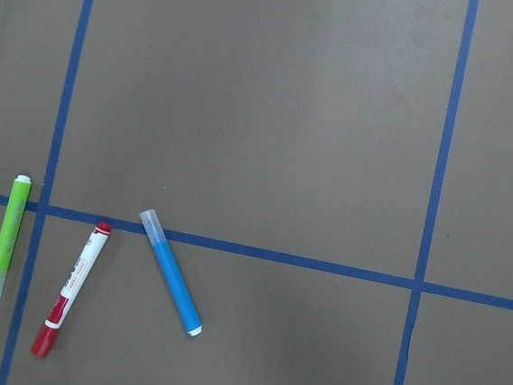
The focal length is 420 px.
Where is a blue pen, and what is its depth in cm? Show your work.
Position in the image: (181, 297)
Edge pixels: (145, 210), (197, 334)
Size in the image = √((197 − 145)² + (334 − 210)²) = 134 px
Physical size ≈ 13.4 cm
Depth = focal length × physical size ÷ size in the image = 420 × 13.4 ÷ 134 = 42.0 cm
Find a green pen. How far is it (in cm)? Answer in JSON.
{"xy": [21, 187], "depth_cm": 42.0}
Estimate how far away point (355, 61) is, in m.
0.441
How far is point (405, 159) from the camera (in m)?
0.437
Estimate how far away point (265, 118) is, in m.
0.437
